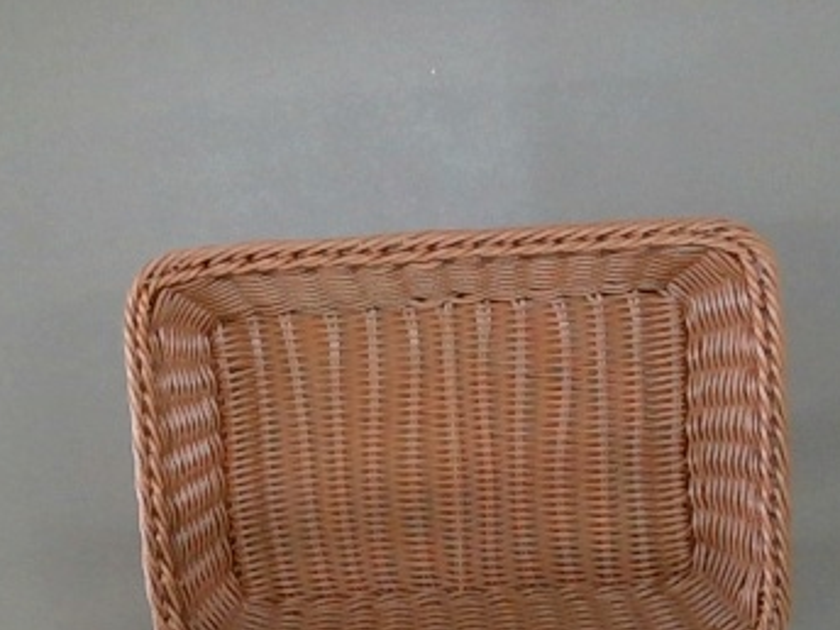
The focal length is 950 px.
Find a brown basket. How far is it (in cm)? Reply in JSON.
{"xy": [445, 457], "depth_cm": 55.4}
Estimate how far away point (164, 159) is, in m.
0.550
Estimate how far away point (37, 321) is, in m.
0.562
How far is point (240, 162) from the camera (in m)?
0.549
